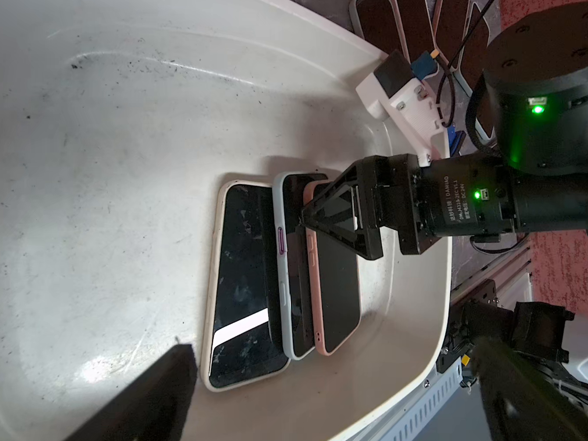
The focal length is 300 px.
* **the storage box at (77, 155) left-right relation to gripper:** Left.
* **the storage box at (77, 155) range from camera:** 0.183 m.
* **the storage box at (77, 155) up/down offset (gripper frame):** 0.023 m up.
* **axial distance tip to the pink-cased phone at (337, 293):** 0.146 m.
